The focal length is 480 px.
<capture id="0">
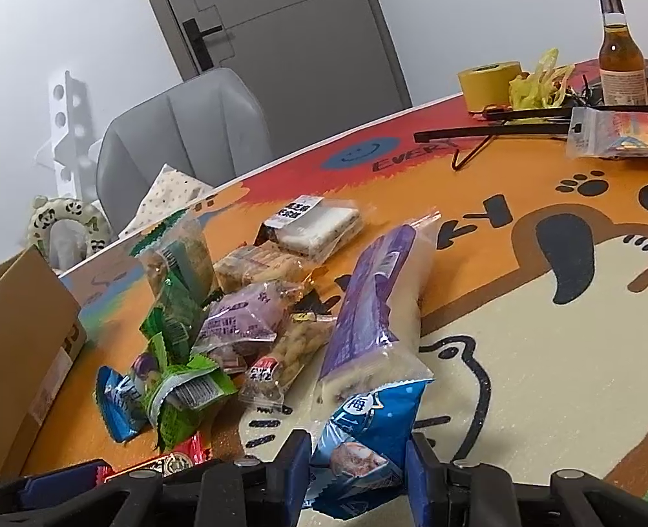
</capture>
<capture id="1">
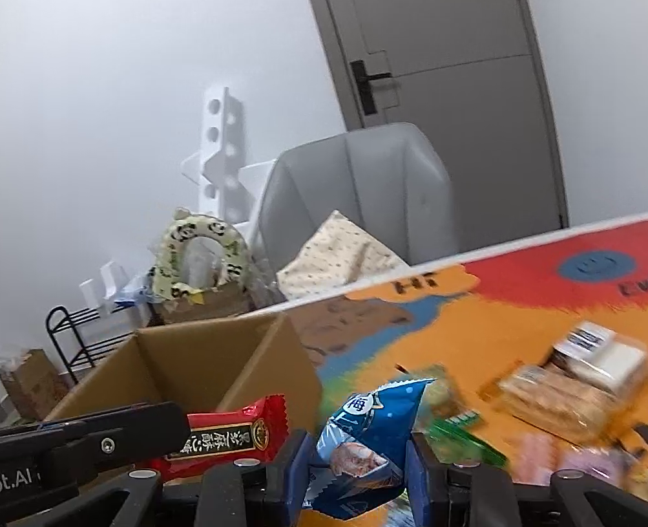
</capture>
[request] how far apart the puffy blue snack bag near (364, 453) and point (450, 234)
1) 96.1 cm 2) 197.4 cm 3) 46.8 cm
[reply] 1)
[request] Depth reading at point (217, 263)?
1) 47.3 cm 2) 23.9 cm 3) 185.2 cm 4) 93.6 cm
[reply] 3)
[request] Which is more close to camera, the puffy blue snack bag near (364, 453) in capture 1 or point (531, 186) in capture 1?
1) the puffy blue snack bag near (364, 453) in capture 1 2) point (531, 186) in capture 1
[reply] 1)
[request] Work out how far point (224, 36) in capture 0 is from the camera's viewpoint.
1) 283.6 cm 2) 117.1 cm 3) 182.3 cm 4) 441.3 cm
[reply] 3)
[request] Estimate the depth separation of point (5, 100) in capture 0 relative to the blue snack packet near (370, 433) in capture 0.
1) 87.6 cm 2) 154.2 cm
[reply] 2)
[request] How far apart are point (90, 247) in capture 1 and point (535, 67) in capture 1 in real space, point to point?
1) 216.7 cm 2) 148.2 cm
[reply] 1)
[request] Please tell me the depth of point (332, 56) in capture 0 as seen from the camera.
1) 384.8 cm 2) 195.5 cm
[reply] 2)
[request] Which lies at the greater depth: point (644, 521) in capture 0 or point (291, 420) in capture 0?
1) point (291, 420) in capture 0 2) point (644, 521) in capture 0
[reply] 1)
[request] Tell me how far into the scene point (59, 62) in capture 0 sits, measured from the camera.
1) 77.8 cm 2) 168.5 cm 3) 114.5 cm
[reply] 2)
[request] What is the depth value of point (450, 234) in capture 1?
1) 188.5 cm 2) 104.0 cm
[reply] 2)
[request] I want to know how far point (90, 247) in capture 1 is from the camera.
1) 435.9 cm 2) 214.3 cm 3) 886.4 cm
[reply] 2)
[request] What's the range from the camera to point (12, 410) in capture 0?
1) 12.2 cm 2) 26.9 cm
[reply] 2)
